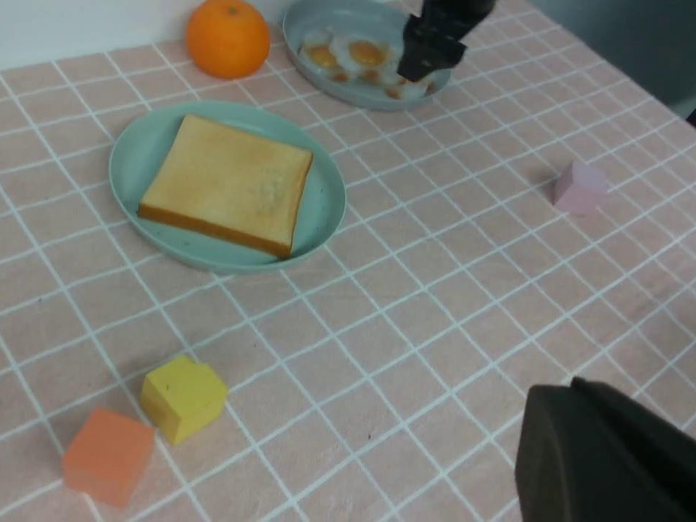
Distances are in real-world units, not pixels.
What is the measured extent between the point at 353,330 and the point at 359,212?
0.436 ft

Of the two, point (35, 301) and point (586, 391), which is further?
point (35, 301)

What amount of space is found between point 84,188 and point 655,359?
490mm

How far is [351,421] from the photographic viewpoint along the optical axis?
0.442 metres

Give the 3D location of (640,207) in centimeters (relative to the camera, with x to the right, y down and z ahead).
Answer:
(31.1, -5.7, 72.0)

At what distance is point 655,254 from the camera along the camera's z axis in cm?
67.0

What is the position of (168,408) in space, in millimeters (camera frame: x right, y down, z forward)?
(-103, 85, 371)

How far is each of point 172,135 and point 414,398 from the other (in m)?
0.301

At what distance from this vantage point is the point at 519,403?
1.632 ft

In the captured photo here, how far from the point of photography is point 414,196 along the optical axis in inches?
24.51

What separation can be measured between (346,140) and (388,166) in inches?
1.95

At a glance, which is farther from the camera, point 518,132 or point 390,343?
point 518,132

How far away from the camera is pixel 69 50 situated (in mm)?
588

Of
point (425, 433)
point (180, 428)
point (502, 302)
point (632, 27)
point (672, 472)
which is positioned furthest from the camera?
point (632, 27)

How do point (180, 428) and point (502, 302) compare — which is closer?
point (180, 428)

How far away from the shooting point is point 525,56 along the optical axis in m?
0.884

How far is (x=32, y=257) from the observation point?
1.472ft

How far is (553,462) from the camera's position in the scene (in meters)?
0.097

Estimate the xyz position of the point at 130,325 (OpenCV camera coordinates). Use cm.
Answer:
(-14.7, 4.4, 43.7)

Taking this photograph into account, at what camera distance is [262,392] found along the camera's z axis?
1.429ft

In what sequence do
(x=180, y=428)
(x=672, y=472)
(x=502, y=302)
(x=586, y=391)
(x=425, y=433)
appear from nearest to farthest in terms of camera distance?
(x=672, y=472) < (x=586, y=391) < (x=180, y=428) < (x=425, y=433) < (x=502, y=302)

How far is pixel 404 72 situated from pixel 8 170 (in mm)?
342

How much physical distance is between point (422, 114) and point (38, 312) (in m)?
0.452
